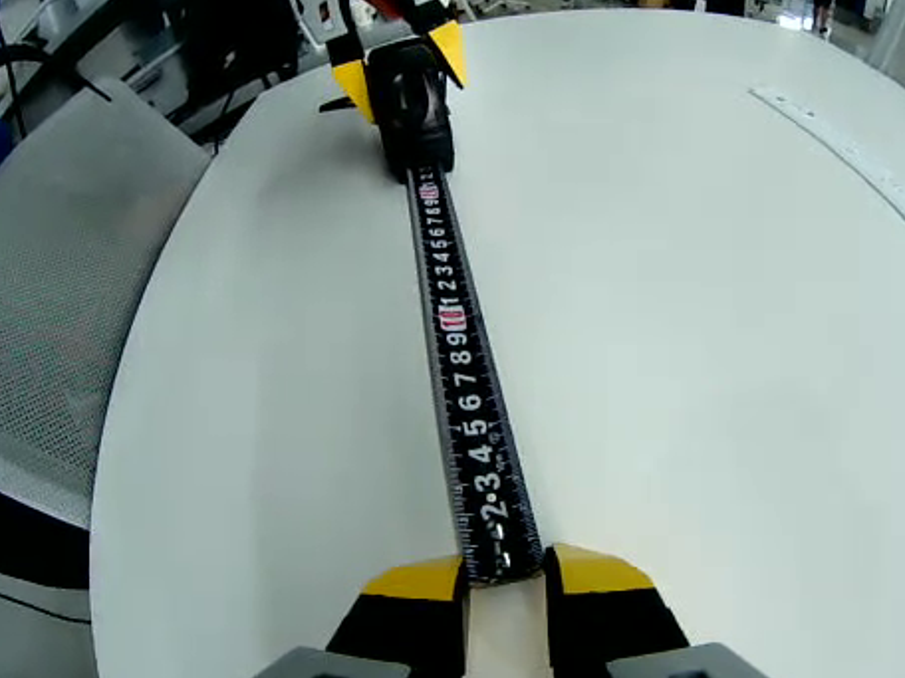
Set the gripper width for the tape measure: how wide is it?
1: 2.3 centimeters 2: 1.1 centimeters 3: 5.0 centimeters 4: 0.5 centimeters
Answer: 1
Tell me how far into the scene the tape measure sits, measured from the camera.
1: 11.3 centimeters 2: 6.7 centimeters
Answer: 1
